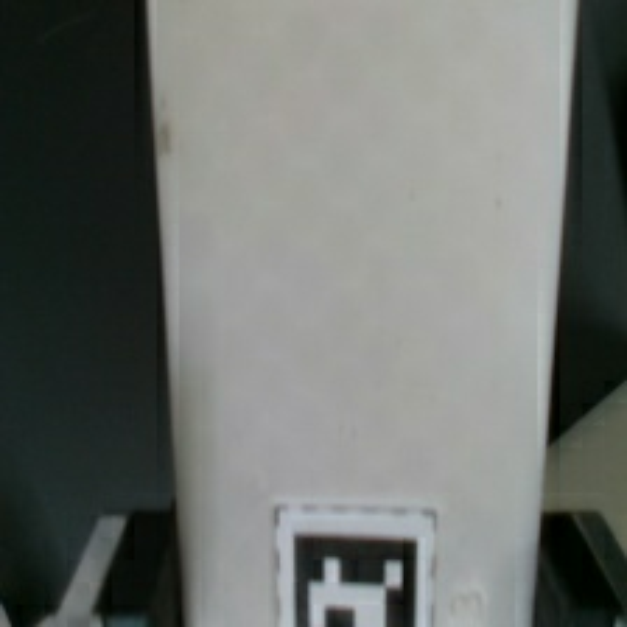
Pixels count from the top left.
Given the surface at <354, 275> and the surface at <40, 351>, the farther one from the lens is the surface at <40, 351>.
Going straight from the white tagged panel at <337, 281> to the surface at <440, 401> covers two centimetres.
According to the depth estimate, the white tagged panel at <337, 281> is seven centimetres from the camera.
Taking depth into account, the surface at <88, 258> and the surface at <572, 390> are twenty-four centimetres apart.
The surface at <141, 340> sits twenty-one centimetres from the camera.
